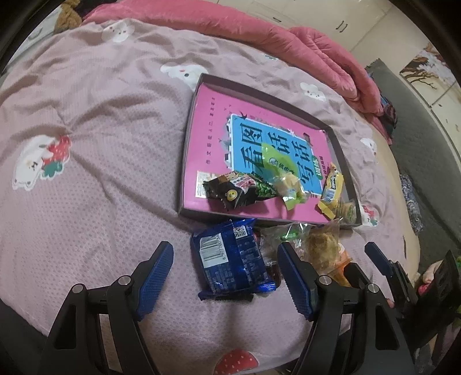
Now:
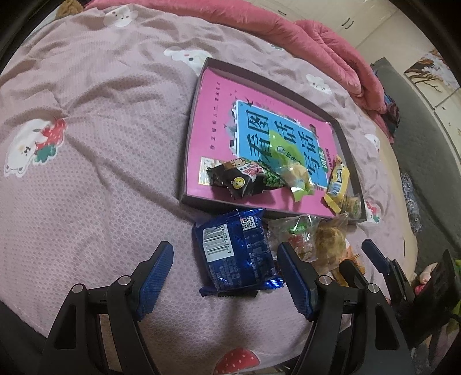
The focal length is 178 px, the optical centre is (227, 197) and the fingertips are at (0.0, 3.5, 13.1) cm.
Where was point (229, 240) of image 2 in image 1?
[224, 247]
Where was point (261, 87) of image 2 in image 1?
[255, 99]
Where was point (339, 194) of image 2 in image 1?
[332, 200]
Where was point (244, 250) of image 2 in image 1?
[238, 256]
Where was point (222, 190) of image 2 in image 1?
[217, 202]
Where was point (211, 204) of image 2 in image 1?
[207, 215]
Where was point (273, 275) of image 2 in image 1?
[265, 279]
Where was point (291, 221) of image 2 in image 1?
[283, 228]
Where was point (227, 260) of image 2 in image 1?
[222, 266]
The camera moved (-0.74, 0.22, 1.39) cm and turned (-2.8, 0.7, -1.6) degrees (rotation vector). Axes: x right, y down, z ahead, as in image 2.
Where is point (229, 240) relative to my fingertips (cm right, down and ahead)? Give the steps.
In image 1: (224, 247)
Lens distortion: small
With the camera's turn undone = (224, 247) rotated by (2.8, -0.7, 1.6) degrees = (221, 238)
Disparity in x = 221 - 229 = -8 px, too small to triangulate
Depth by eye ≈ 13.4 cm
Right of the camera = (x - centre x) × depth / focal length = (229 - 227) × 13.4 / 178 = 0.2 cm
Down from the camera = (y - centre y) × depth / focal length = (240 - 197) × 13.4 / 178 = 3.2 cm
From the fingertips = (right, down, depth) - fingertips = (0.2, 3.2, 13.4) - (0.0, 3.5, 13.1) = (0.2, -0.3, 0.3) cm
Between the fingers? yes
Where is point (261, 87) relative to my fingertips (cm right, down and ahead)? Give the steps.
In image 1: (255, 99)
Lens distortion: too large to triangulate
Depth by eye ≈ 26.3 cm
Right of the camera ≈ 6.0 cm
Down from the camera ≈ -19.2 cm
From the fingertips = (right, down, depth) - fingertips = (6.0, -19.2, 26.3) - (0.0, 3.5, 13.1) = (6.0, -22.7, 13.2) cm
Between the fingers? no
